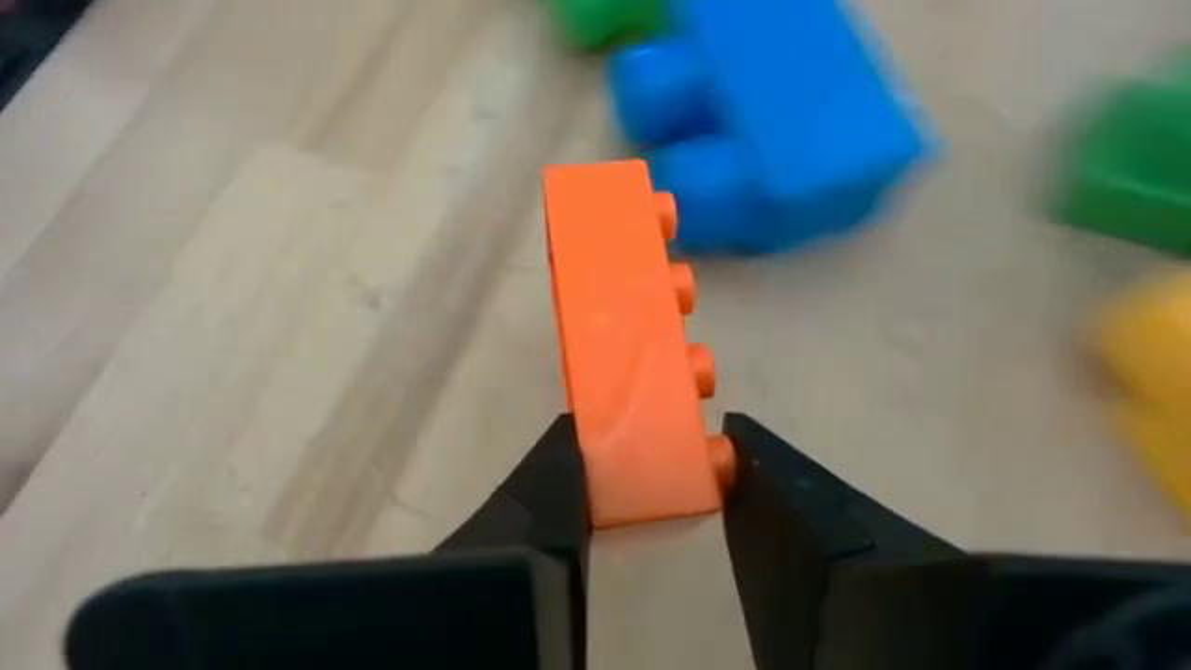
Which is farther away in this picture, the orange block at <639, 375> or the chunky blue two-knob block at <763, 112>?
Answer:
Probably the chunky blue two-knob block.
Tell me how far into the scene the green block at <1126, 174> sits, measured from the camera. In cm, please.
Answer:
13.5 cm from the camera.
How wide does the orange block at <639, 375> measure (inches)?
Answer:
roughly 0.7 in
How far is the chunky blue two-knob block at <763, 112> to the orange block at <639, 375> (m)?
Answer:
approx 0.078 m
